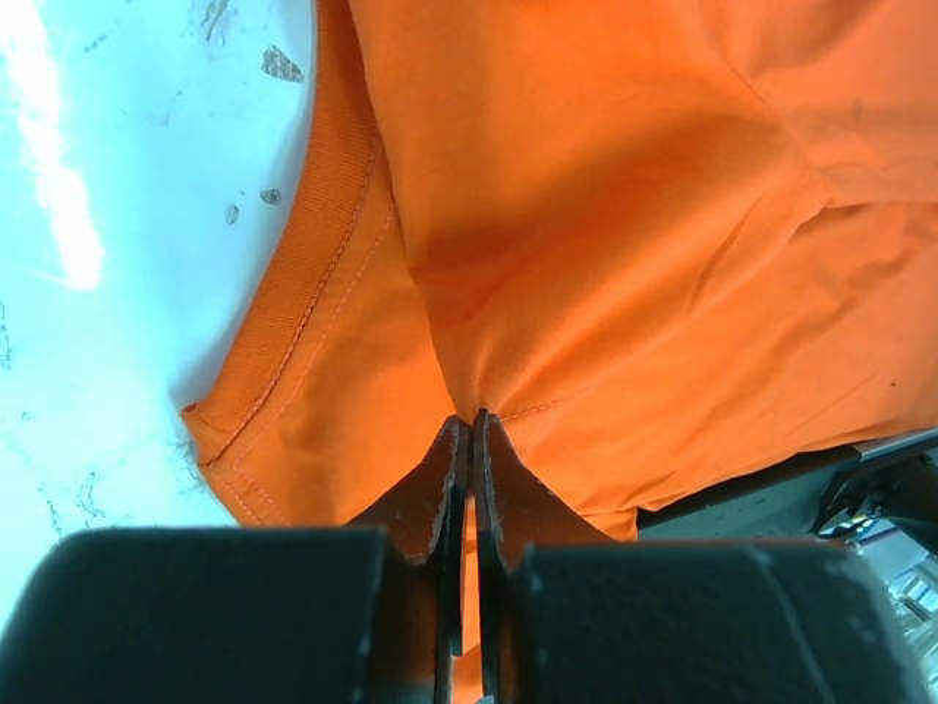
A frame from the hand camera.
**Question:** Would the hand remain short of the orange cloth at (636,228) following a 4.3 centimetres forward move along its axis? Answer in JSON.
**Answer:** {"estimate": true}

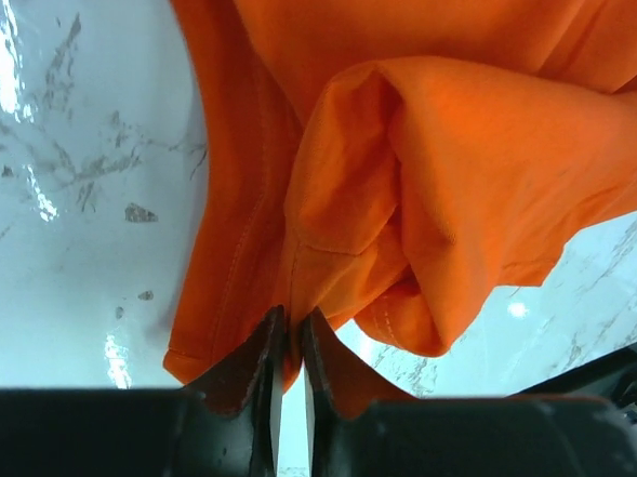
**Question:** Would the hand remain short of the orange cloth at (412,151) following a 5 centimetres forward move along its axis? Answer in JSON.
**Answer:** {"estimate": false}

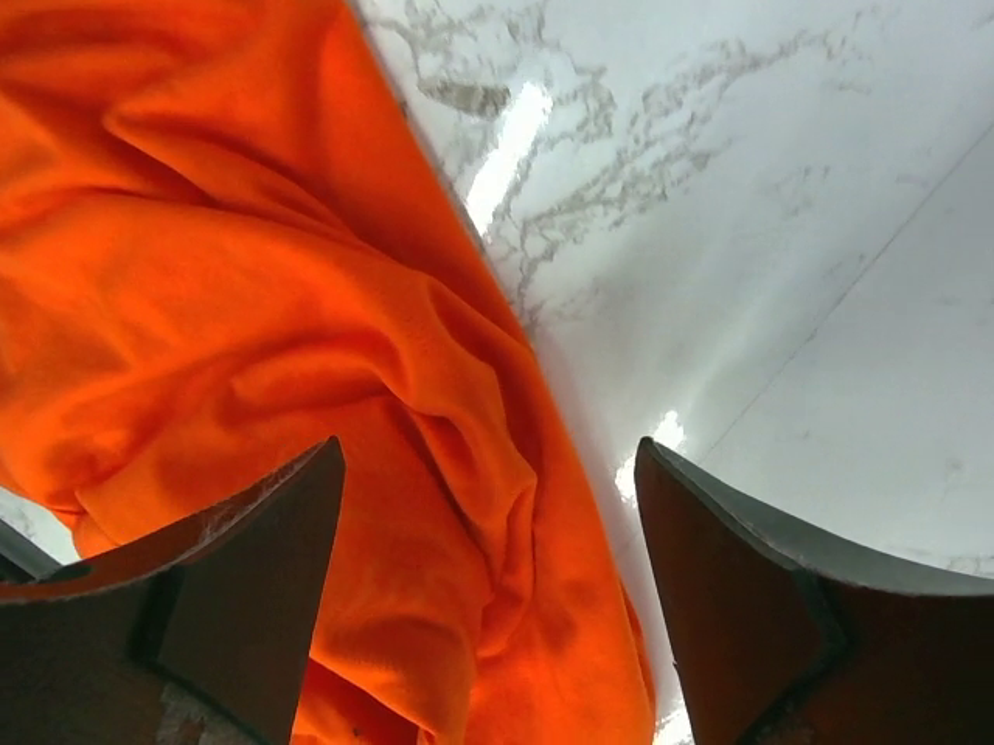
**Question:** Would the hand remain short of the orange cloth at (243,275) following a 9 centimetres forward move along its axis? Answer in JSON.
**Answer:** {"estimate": false}

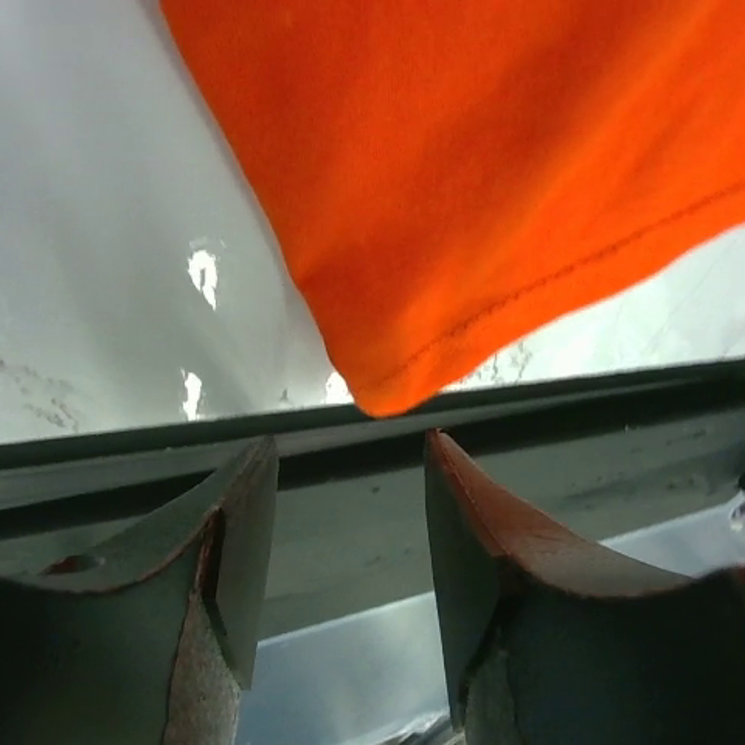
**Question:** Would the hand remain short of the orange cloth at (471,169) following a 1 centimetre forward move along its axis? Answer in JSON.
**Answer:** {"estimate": true}

